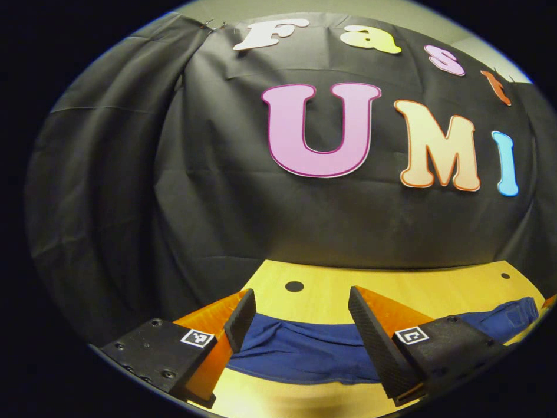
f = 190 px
Would the point at 316,308 be more than 17 centimetres from the camera in this shot? Write 1 for yes and 0 for no. 1
between the point at 158,244 and the point at 431,239 which is further from camera
Answer in a sentence. Out of the point at 158,244 and the point at 431,239, the one further from the camera is the point at 158,244.
How far away does the point at 234,273 sit from the point where this was shot, in cm? No need to be exact. Answer in a sentence. The camera sees the point at 234,273 at a depth of 66 centimetres.
camera distance: the point at 437,308 less than the point at 440,140? Write 1 for yes and 0 for no. 1
